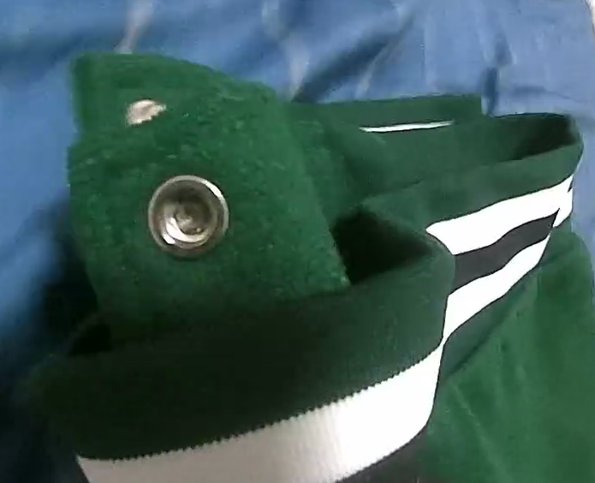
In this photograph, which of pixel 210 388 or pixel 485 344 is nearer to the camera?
pixel 210 388

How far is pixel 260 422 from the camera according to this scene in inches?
2.12

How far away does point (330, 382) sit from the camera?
0.182 ft

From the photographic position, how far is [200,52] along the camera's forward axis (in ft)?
0.712

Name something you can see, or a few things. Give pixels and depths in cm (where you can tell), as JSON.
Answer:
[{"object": "metal snap button", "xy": [187, 216], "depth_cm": 5.6}, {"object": "green jacket", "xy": [530, 445]}]

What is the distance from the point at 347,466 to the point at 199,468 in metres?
0.017

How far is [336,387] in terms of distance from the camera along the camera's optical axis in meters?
0.056

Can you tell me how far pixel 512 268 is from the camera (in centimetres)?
21.7

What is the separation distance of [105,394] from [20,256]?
0.324ft

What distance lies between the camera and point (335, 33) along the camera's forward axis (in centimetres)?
28.1

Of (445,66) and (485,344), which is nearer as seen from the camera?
(485,344)

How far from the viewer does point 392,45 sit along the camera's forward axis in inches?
12.43

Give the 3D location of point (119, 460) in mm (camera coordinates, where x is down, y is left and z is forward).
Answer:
(25, 20, 54)

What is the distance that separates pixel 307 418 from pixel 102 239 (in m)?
0.030

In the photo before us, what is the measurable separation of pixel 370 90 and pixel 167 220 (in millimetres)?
256

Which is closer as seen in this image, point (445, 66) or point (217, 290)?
point (217, 290)

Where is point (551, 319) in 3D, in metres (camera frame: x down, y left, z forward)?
(0.041, -0.143, 0.269)

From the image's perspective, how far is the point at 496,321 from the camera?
240 millimetres
